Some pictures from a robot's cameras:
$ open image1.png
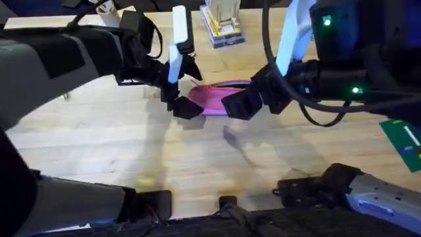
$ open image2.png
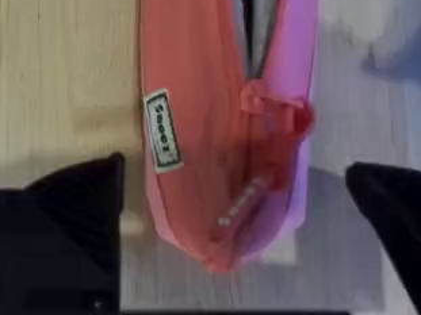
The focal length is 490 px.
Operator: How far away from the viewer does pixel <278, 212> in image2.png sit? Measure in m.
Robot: 0.216 m
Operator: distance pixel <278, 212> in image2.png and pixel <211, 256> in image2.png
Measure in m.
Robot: 0.034 m
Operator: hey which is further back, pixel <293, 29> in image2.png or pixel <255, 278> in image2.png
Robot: pixel <255, 278> in image2.png
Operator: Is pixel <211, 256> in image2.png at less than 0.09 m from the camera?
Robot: nope
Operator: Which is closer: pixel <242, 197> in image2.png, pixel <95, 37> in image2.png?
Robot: pixel <242, 197> in image2.png
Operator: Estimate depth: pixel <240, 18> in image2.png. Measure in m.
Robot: 0.191 m
